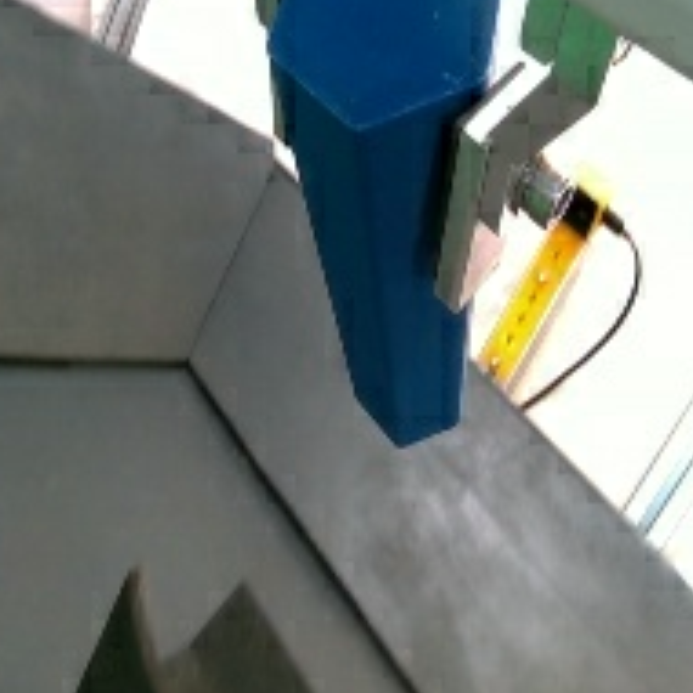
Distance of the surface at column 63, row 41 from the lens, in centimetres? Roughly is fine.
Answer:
45 centimetres from the camera.
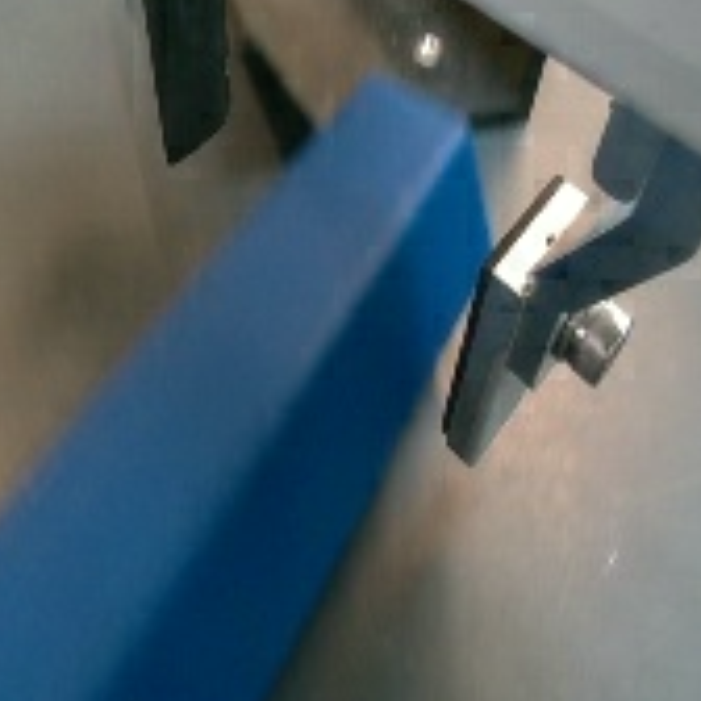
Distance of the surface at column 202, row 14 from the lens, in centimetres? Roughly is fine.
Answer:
15 centimetres from the camera.
